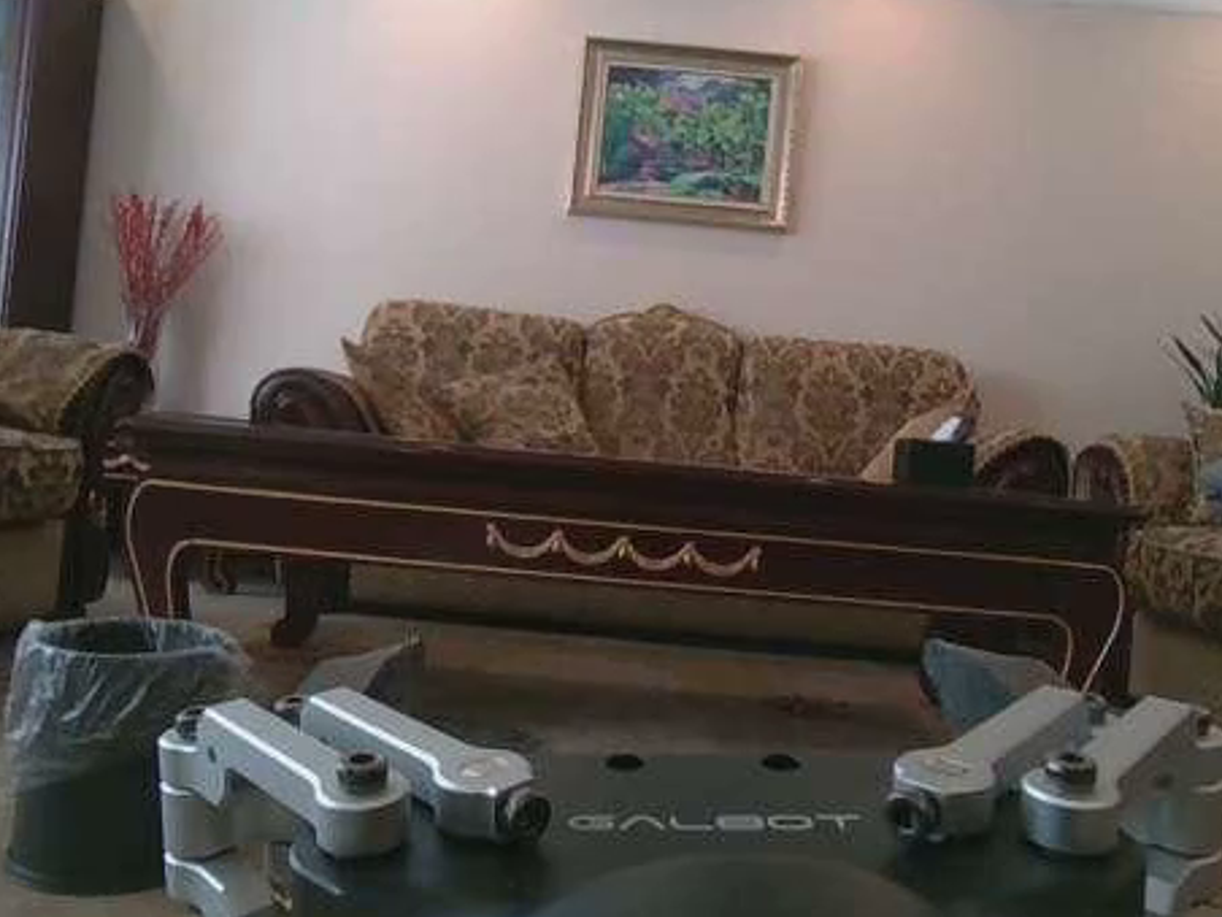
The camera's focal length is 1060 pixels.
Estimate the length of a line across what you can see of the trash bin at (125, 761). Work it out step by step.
True size ≈ 32.4 cm
Edges: (125, 620), (125, 891)
Size in the image = 891 - 620 = 271 px
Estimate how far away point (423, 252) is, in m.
3.882
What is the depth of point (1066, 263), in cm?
385.8
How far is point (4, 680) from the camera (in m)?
1.947
